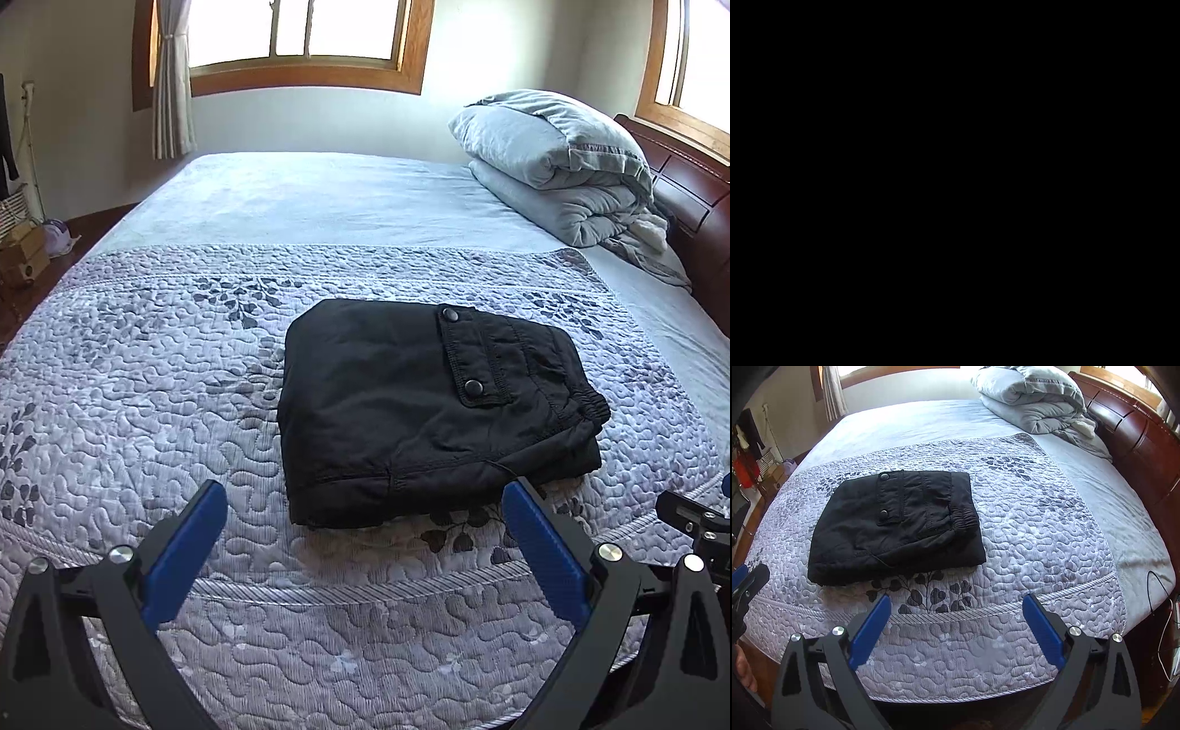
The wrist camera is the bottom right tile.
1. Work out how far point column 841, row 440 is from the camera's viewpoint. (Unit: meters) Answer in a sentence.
The distance between the lens and point column 841, row 440 is 0.687 m.
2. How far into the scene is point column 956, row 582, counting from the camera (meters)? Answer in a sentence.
The estimated depth of point column 956, row 582 from the camera is 0.298 m.
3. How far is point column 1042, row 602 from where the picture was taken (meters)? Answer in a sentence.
Point column 1042, row 602 has a depth from the camera of 0.284 m.
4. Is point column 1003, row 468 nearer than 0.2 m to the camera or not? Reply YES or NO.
NO
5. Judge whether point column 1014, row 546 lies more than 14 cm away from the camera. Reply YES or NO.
YES
